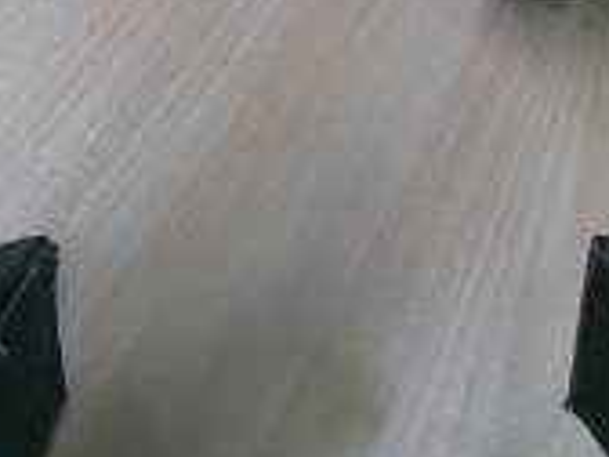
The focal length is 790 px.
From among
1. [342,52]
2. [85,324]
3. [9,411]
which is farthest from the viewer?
[342,52]

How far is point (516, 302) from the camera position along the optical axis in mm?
137

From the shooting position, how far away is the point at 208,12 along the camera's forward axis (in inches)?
5.00

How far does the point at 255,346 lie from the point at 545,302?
0.180 ft

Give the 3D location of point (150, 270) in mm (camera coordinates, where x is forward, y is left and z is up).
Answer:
(111, 22, -6)

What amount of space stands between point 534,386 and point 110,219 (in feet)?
0.246

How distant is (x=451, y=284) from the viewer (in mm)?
132

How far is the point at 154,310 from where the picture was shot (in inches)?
4.33

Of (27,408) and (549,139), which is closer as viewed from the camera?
(27,408)

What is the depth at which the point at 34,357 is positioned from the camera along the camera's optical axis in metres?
0.081

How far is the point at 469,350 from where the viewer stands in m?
0.130

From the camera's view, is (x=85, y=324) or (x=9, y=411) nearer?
(x=9, y=411)

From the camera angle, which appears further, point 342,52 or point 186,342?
point 342,52

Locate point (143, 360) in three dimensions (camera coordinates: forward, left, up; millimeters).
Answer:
(107, 22, -18)

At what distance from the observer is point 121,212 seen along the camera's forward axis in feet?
0.367

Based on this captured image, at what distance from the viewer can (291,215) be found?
4.85 inches

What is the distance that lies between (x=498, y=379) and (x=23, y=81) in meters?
0.088

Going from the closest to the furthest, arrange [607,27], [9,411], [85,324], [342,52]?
[9,411]
[85,324]
[342,52]
[607,27]

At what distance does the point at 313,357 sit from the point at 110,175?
0.040m

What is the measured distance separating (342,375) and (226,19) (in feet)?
0.195

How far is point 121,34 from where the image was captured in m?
0.119

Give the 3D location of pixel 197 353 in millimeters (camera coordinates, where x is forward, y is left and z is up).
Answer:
(111, 15, -18)

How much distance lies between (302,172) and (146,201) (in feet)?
0.086
